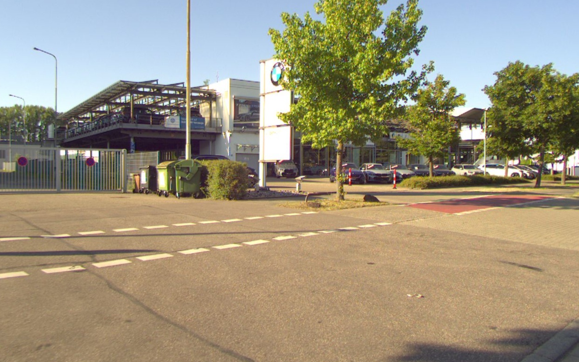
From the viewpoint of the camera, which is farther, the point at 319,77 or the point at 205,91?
the point at 205,91

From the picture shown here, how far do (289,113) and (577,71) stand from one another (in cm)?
2465

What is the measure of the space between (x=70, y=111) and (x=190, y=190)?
49.6 m

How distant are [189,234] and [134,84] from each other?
114 feet

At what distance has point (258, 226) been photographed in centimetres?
1004

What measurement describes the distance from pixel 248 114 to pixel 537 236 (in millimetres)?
35901

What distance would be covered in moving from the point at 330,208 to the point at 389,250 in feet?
20.0

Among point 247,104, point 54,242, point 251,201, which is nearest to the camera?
point 54,242

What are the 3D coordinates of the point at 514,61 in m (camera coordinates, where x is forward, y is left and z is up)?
(32.55, -14.78, 7.65)

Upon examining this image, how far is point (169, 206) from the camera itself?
1326 cm

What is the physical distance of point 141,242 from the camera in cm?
775

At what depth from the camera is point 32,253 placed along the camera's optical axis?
6462 mm

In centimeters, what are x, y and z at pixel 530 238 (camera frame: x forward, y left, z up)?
(1015, -491, -112)

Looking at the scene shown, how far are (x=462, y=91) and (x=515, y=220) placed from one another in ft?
61.8

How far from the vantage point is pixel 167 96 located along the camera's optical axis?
47124mm

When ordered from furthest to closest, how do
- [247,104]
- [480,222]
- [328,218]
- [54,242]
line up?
1. [247,104]
2. [480,222]
3. [328,218]
4. [54,242]

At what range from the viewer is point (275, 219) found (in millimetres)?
11044

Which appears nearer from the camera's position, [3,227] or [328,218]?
[3,227]

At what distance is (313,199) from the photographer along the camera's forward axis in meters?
15.9

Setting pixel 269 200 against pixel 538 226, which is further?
pixel 269 200

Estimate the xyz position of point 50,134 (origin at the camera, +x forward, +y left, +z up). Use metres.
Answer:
(62.80, 33.98, 6.36)

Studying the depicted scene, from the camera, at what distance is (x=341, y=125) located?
14781mm

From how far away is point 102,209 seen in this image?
39.4ft
